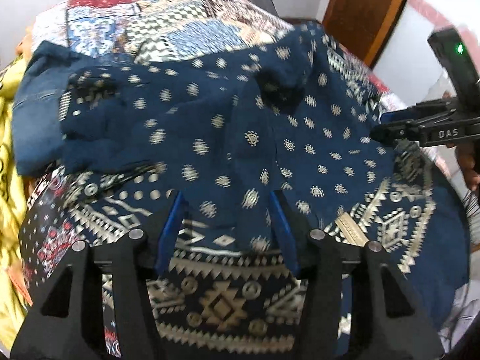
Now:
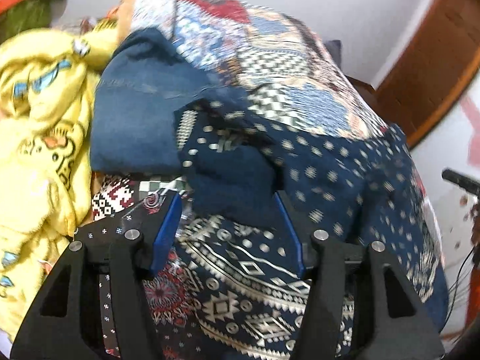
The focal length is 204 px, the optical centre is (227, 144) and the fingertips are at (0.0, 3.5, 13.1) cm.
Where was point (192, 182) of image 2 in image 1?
[64, 151]
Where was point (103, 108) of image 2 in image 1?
[16, 123]
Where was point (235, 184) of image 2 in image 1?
[96, 138]
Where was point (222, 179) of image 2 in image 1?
[84, 137]
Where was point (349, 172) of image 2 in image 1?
[225, 80]
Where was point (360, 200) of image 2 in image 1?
[237, 101]
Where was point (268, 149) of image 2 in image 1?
[117, 91]
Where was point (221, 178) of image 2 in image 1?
[84, 136]
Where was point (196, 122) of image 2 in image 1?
[71, 100]
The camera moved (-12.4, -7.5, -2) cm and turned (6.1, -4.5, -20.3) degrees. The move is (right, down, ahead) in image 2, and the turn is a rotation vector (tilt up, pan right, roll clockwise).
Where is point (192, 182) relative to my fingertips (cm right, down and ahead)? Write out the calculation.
In image 1: (64, 151)
Lens distortion: too large to triangulate
Depth by eye ≈ 21.2 cm
Right of the camera ≈ -3.7 cm
Down from the camera ≈ 4.1 cm
Offset = (right, down, depth) - fingertips = (-3.7, 4.1, 21.2) - (0.0, 3.5, 13.1) = (-3.7, 0.6, 8.1) cm
Between the fingers? no
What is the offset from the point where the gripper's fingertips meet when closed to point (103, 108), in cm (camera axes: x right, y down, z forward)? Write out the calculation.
In image 1: (16, 123)
Lens distortion: too large to triangulate
Depth by eye ≈ 24.7 cm
Right of the camera ≈ -17.6 cm
Down from the camera ≈ -5.2 cm
Offset = (right, down, depth) - fingertips = (-17.6, -5.2, 24.7) - (0.0, 3.5, 13.1) = (-17.6, -8.7, 11.6) cm
Between the fingers? no
